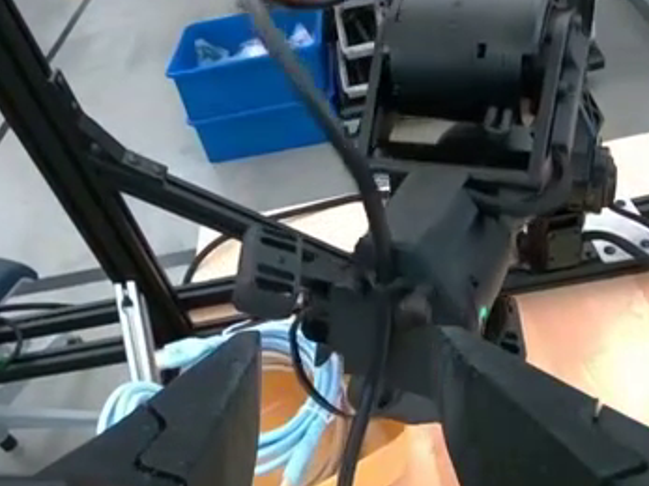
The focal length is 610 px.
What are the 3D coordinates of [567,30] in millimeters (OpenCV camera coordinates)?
(91, -80, 233)

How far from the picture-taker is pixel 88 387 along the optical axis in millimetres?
1623

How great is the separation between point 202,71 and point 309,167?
0.499m

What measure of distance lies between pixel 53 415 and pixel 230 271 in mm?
1054

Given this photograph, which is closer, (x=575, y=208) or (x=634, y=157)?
(x=575, y=208)

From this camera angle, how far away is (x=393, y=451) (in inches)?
16.64

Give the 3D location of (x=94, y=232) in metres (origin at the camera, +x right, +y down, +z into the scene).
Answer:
(-0.183, -0.008, 0.468)

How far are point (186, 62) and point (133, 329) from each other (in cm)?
188.8

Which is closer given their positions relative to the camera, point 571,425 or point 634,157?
point 571,425

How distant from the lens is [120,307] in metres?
0.512

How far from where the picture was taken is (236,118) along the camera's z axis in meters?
2.202

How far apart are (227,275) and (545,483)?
58.2 centimetres

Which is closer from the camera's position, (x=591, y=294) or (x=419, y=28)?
(x=419, y=28)

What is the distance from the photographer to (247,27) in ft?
7.522

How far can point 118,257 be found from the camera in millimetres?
490

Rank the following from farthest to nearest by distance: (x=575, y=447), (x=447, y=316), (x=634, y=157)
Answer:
(x=634, y=157)
(x=447, y=316)
(x=575, y=447)

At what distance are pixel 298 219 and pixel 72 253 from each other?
5.247 feet

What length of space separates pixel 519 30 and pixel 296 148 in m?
2.083

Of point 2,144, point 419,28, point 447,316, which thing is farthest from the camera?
point 2,144

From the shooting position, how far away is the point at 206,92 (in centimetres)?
213.6

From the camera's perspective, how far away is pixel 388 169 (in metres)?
0.258

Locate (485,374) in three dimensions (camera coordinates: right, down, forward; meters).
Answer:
(0.022, 0.018, 0.085)

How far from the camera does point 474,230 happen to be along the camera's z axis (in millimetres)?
236
